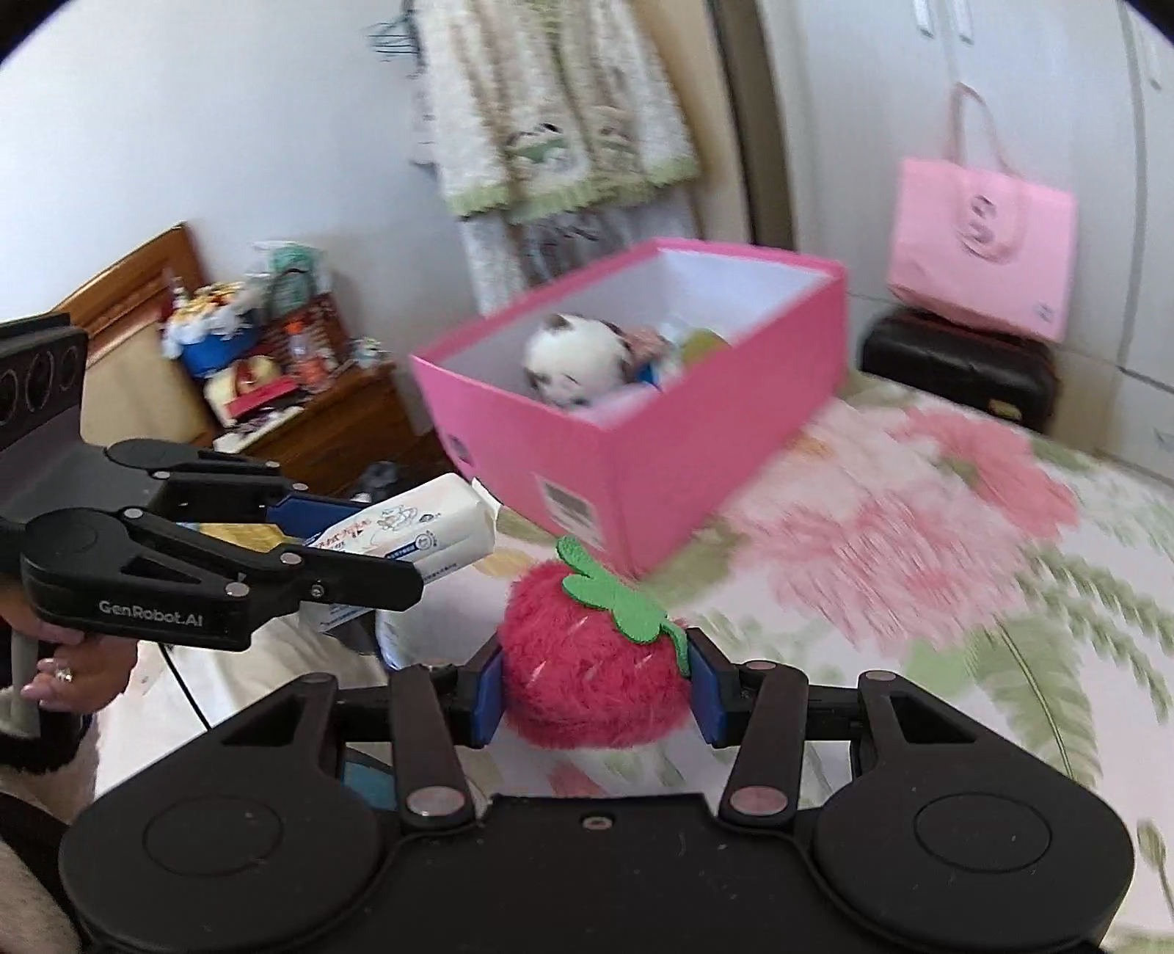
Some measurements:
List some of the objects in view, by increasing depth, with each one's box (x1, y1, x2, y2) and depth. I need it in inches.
1. pink box: [413, 239, 847, 577]; 11.0 in
2. panda plush toy: [525, 314, 632, 409]; 15.3 in
3. pink tote bag: [888, 83, 1077, 343]; 24.7 in
4. black suitcase: [861, 308, 1060, 433]; 25.1 in
5. white hanging clothes: [418, 0, 699, 313]; 34.3 in
6. blue basket: [180, 324, 262, 379]; 39.0 in
7. wooden nightstand: [241, 368, 453, 495]; 46.4 in

